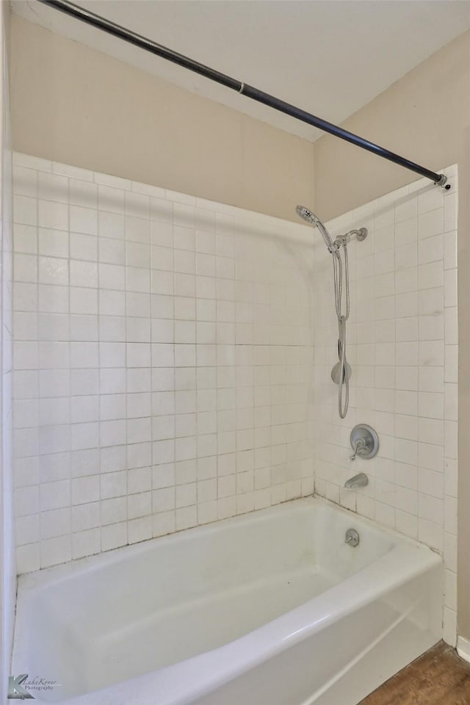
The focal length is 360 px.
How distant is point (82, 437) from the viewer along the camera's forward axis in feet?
4.73

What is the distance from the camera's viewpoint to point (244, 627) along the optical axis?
152 centimetres

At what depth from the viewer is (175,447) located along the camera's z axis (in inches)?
64.7

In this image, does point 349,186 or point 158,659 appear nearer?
point 158,659

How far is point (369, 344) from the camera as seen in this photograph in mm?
1764

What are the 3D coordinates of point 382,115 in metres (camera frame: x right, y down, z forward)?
(0.71, -1.14, 1.71)

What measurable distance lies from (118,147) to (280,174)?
0.89 m

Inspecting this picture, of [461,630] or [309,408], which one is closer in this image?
[461,630]

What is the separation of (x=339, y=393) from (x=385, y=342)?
329mm

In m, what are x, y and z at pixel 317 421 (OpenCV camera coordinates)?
(0.48, 0.40, 2.06)

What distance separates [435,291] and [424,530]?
3.30ft

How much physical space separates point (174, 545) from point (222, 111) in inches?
82.8

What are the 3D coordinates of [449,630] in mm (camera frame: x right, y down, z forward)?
(853, 1103, 1412)

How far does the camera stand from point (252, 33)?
4.64ft

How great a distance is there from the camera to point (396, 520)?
1.62 meters

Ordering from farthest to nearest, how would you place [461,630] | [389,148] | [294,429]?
[294,429] > [389,148] > [461,630]

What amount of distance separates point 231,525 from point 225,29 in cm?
213

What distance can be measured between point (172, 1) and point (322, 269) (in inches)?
51.8

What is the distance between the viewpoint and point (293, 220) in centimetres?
202

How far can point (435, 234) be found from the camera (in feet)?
4.86

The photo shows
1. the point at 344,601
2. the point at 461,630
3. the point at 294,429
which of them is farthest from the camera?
the point at 294,429

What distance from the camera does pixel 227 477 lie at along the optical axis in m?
1.78

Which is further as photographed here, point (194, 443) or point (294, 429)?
point (294, 429)
